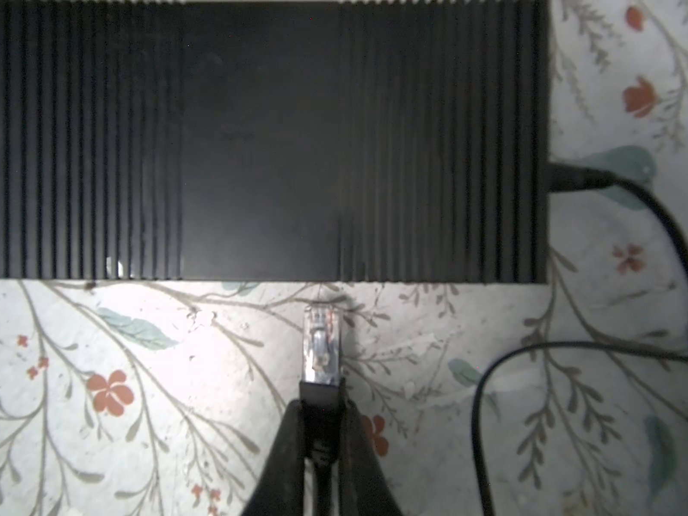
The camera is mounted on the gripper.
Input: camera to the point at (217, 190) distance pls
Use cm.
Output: 8.1 cm
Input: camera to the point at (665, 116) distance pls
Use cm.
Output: 10.3 cm
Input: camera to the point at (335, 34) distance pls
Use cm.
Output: 7.9 cm
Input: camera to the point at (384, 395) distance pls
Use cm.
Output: 9.9 cm
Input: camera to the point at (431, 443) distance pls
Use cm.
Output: 10.0 cm
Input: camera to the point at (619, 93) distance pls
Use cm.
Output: 10.2 cm
